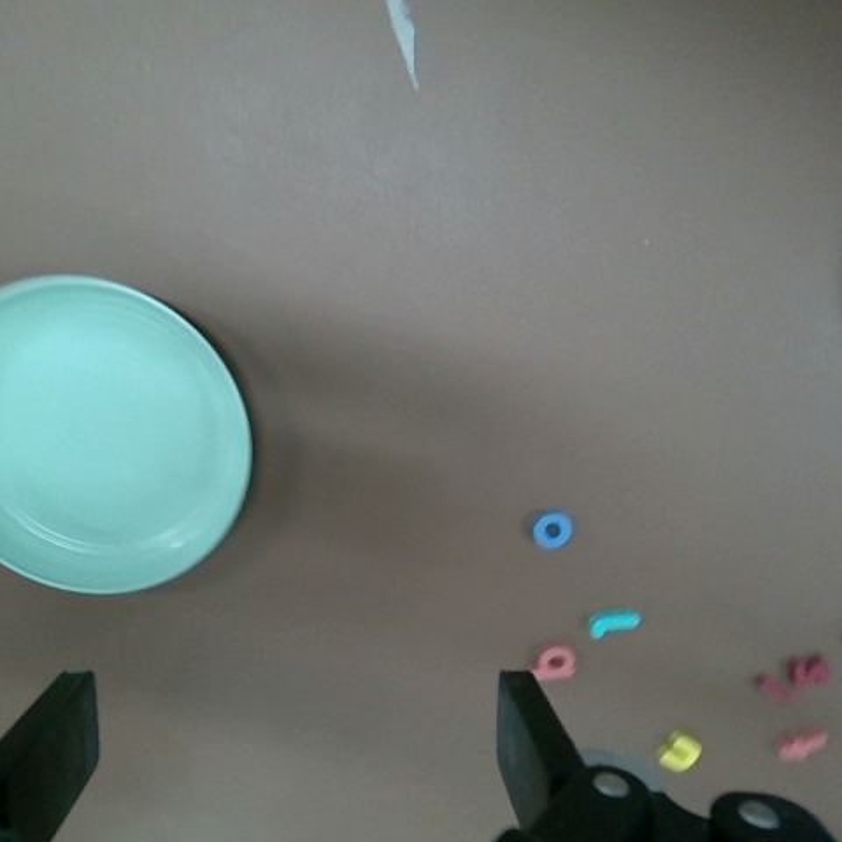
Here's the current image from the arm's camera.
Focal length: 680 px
Q: Report the green plate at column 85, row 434's offset above or below the gripper's aim line in the gripper's frame. [cm] Format: JSON Count up as positive.
A: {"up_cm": 3.6}
Q: Along the gripper's forward direction, how far do the fingertips have left to the green plate? [cm] Format: JSON
A: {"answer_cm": 26.6}
Q: Is the green plate leftwards compared to the claw? Format: JSON
A: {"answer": true}
